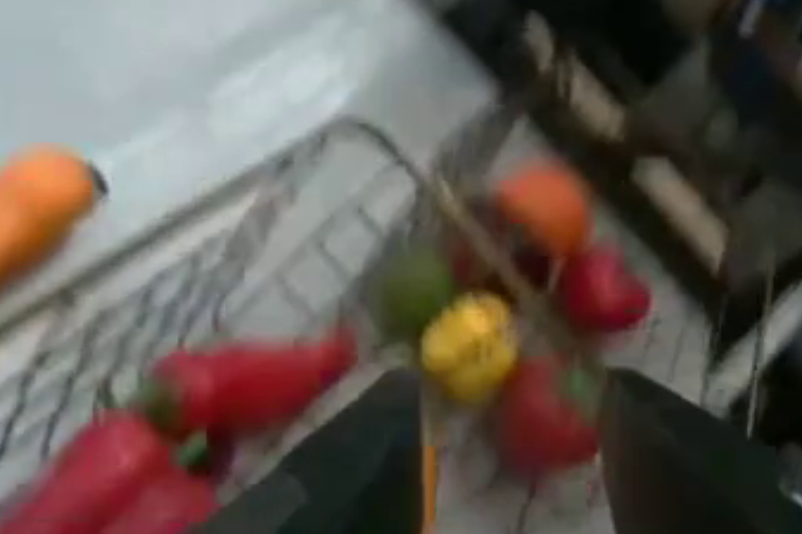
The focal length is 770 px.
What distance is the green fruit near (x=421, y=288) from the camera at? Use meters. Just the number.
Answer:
0.436
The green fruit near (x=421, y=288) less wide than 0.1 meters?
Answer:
Yep
